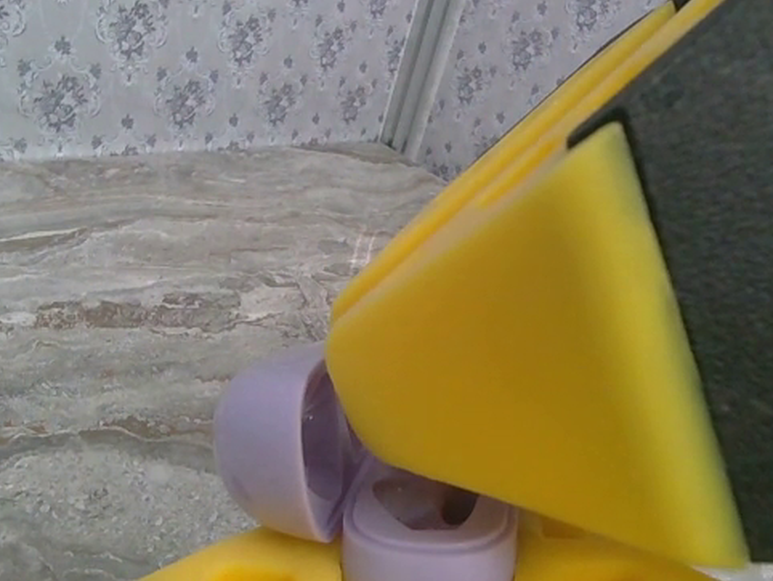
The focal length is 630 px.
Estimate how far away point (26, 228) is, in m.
0.416
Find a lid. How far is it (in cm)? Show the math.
Pixel: (287, 450)
Opposite edges: (254, 366), (324, 540)
Size in pixels = sqrt((324 - 254)^2 + (540 - 366)^2) = 188 px
Actual size: about 2.0 cm
Distance = focal length * actual size / size in pixels = 630 * 2.0 / 188 = 6.7 cm
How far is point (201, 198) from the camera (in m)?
0.526
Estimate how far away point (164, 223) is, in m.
0.474
